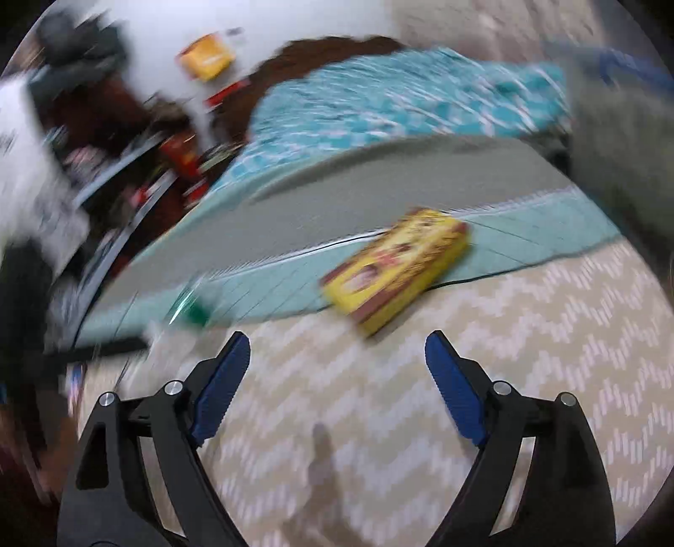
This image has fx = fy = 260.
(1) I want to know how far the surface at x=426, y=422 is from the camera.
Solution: roughly 12.2 cm
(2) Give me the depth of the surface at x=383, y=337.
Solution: roughly 17.4 cm
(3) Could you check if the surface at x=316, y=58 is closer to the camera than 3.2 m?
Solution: yep
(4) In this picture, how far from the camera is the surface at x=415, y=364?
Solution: roughly 15.0 cm
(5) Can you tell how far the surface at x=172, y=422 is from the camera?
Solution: roughly 5.3 cm
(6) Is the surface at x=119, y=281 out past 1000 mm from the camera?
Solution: nope
